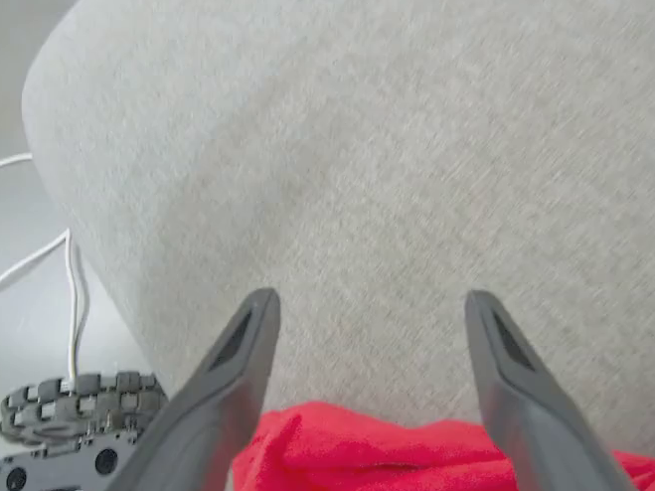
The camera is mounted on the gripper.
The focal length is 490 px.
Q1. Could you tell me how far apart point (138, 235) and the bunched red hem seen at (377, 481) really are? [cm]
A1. about 19.9 cm

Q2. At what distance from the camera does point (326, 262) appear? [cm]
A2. about 22.8 cm

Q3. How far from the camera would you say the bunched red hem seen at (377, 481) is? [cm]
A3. about 17.5 cm

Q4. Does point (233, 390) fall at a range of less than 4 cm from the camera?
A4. no

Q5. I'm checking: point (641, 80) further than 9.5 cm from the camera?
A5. yes

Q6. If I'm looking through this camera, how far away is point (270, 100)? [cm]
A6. about 27.5 cm

